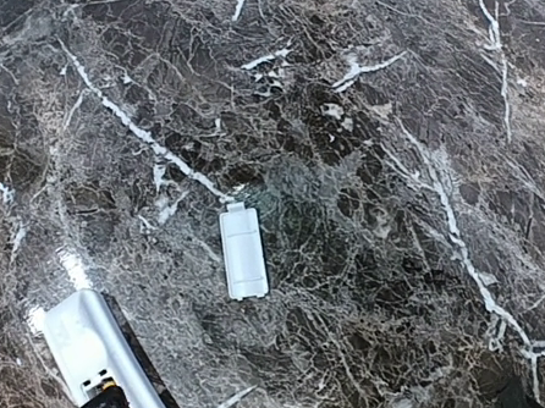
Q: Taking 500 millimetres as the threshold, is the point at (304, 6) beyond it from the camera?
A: nope
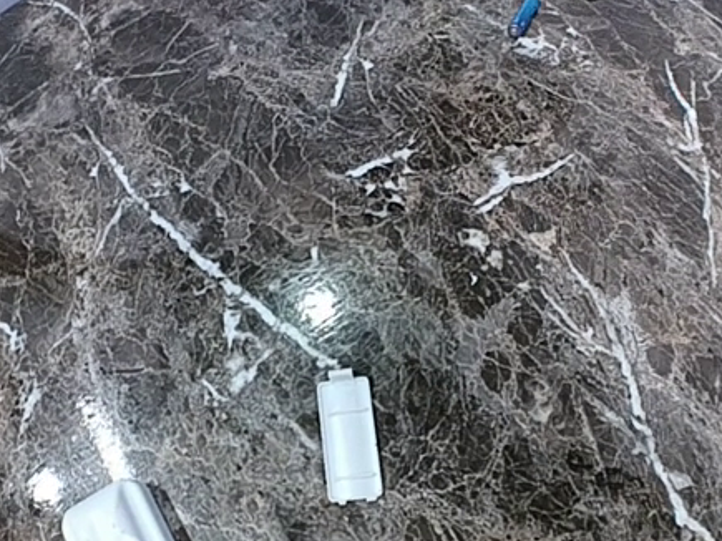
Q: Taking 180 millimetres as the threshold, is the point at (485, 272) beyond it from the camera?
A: yep
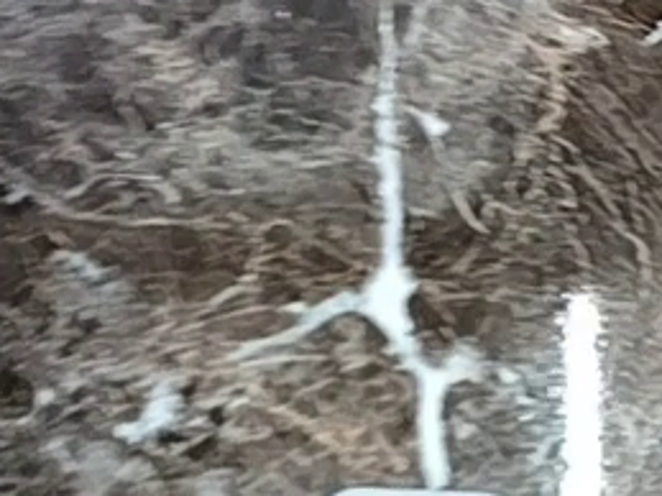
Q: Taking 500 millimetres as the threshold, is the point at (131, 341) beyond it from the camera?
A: nope
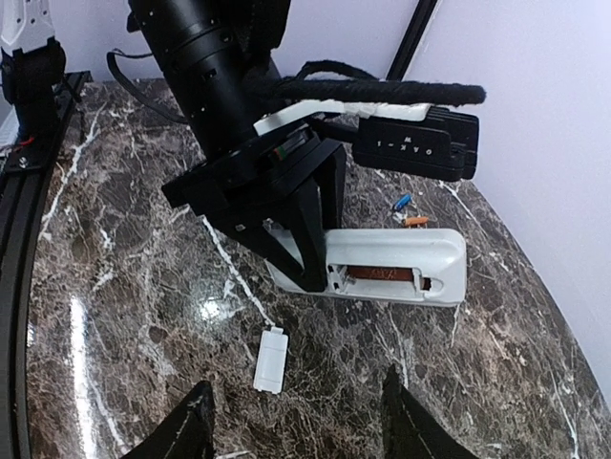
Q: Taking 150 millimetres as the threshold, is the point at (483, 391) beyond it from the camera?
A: yep
